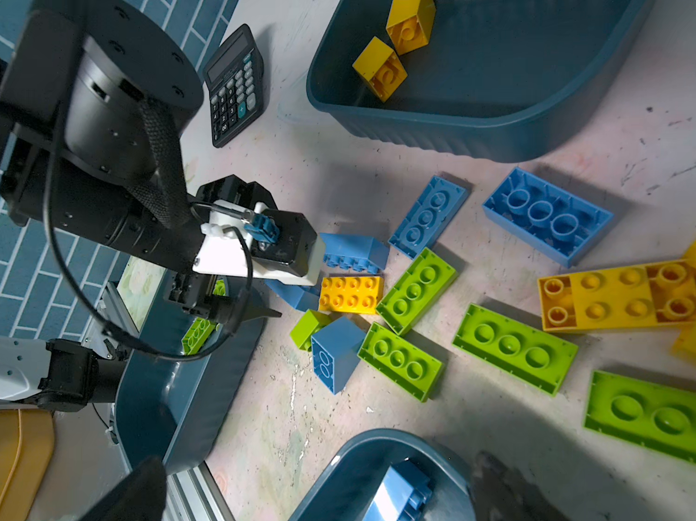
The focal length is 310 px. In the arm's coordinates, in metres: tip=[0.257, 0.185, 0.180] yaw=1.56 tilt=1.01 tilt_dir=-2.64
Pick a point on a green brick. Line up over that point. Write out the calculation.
Green brick: pixel (533, 354)
Spot straight below the gripper: (424, 447)
Gap right in the image ≈ 0.054 m
Gap up in the image ≈ 0.048 m
Image right, in the arm's axes = (cos(yaw), sin(yaw)) = (cos(1.56), sin(1.56)) = (0.011, 1.000)
Image up, in the arm's axes = (-sin(yaw), cos(yaw)) = (-1.000, 0.011)
Move = gap right · image right + gap up · image up = 0.054 · (0.011, 1.000) + 0.048 · (-1.000, 0.011) = (-0.047, 0.055) m
Target = tip + move = (0.257, 0.185) + (-0.047, 0.055) = (0.210, 0.240) m
Length of the move = √((-0.047)² + 0.055²) = 0.072 m
Lined up before moving (within 0.02 m)? 0.072 ≥ 0.02, so no
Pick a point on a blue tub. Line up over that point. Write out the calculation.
Blue tub: pixel (511, 76)
Spot straight below the gripper: (424, 447)
Gap right in the image ≈ 0.084 m
Gap up in the image ≈ 0.255 m
Image right, in the arm's axes = (cos(yaw), sin(yaw)) = (cos(1.56), sin(1.56)) = (0.011, 1.000)
Image up, in the arm's axes = (-sin(yaw), cos(yaw)) = (-1.000, 0.011)
Move = gap right · image right + gap up · image up = 0.084 · (0.011, 1.000) + 0.255 · (-1.000, 0.011) = (-0.254, 0.087) m
Target = tip + move = (0.257, 0.185) + (-0.254, 0.087) = (0.003, 0.272) m
Length of the move = √((-0.254)² + 0.087²) = 0.268 m
Lined up before moving (within 0.02 m)? 0.268 ≥ 0.02, so no
